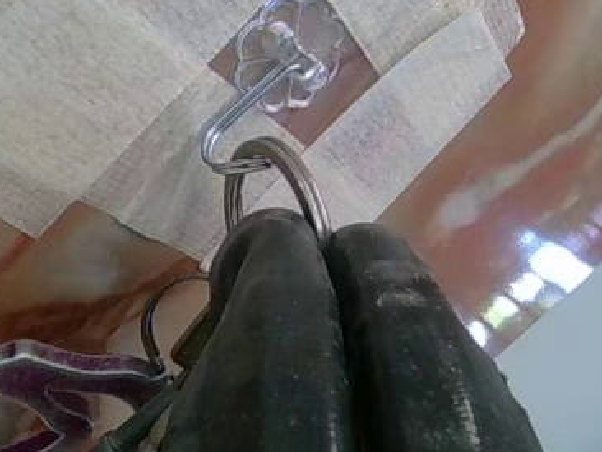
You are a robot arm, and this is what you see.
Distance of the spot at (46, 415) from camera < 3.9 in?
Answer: No.
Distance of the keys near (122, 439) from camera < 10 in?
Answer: Yes.
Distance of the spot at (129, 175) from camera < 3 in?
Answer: No.
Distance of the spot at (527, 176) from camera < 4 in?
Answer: No.
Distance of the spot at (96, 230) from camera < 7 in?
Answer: Yes.
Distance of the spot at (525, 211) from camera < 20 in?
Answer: Yes.
